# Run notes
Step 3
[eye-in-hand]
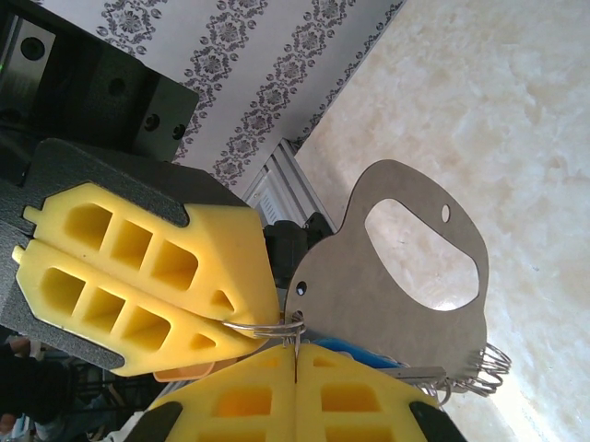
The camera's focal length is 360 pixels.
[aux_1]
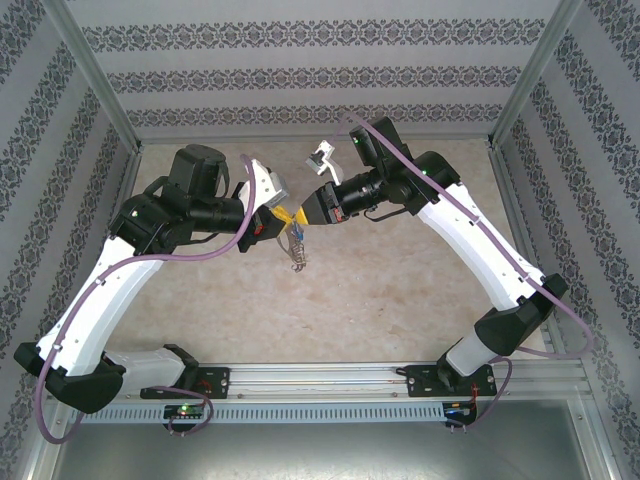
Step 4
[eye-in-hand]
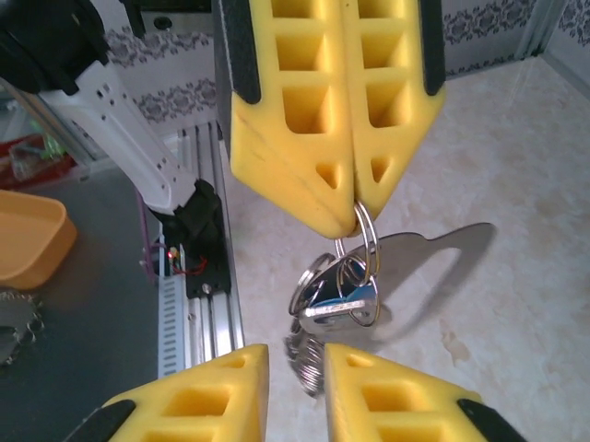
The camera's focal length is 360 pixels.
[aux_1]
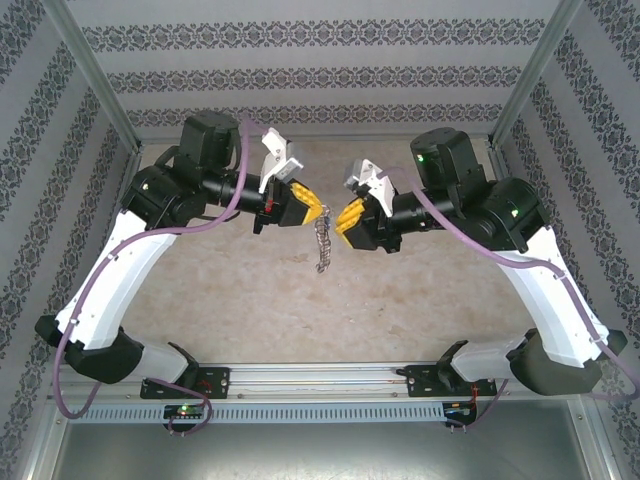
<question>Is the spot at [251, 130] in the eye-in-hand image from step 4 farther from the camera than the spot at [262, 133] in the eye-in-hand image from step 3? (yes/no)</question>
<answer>no</answer>
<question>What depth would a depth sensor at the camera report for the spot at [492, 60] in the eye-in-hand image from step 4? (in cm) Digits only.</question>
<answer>83.4</answer>
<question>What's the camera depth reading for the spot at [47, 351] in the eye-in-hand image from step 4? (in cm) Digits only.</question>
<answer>56.1</answer>
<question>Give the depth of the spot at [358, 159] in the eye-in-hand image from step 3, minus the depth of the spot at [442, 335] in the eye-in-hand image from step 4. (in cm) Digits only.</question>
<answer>10.1</answer>
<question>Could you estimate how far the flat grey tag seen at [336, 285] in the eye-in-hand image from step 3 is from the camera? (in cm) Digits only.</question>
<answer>12.8</answer>
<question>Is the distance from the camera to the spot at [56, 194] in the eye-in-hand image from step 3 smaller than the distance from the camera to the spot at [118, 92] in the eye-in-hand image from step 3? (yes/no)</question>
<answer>yes</answer>
